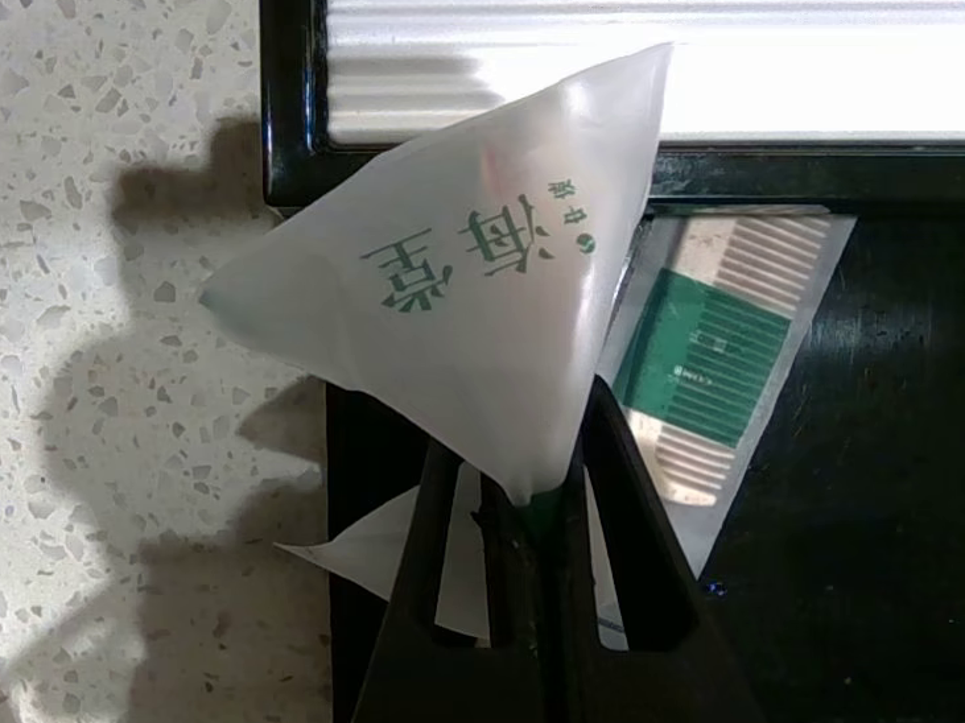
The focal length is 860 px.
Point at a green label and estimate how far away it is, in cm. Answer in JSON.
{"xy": [708, 341], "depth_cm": 17.4}
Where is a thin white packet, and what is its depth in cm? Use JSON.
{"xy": [427, 288], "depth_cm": 9.9}
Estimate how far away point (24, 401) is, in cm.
19.4
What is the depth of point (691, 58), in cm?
12.7
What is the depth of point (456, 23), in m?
0.129
